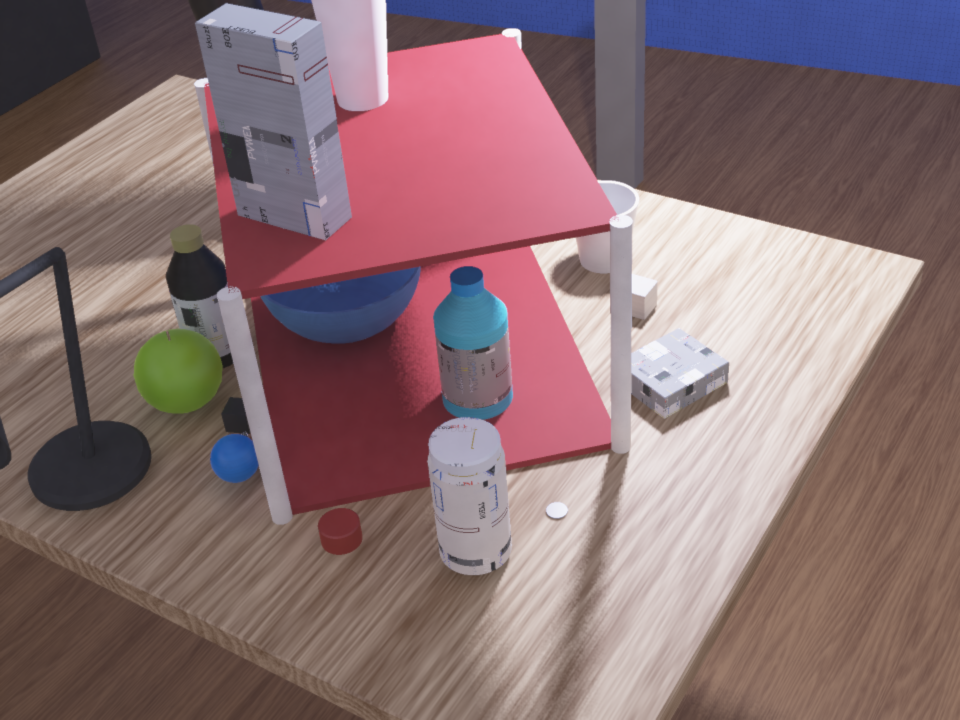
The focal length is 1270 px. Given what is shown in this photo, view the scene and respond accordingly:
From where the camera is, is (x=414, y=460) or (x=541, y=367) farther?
(x=541, y=367)

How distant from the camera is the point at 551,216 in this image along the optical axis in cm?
102.3

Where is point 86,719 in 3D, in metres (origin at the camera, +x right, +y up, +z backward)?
(-0.599, -0.547, -1.937)

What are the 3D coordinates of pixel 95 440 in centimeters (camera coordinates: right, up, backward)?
(-36.1, -7.6, -119.5)

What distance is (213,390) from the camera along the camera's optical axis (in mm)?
1224

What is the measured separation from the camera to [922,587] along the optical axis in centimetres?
202.2

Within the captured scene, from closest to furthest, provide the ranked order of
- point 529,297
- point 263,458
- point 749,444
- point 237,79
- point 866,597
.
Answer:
point 237,79, point 263,458, point 749,444, point 529,297, point 866,597

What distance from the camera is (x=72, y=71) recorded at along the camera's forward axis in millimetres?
3680

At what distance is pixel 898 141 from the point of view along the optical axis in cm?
308.1

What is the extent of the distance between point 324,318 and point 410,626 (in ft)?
1.114

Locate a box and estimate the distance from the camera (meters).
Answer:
(675,372), 1.200 meters

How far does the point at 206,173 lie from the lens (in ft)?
5.257

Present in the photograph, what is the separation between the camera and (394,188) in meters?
1.073

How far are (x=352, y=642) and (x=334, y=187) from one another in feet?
1.186

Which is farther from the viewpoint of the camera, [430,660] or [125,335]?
[125,335]

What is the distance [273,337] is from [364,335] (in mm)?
113

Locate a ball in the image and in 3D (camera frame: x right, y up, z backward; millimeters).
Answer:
(234, 458), at (-219, -88, -1134)

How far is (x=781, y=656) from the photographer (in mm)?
1939

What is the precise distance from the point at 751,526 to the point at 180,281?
0.583m
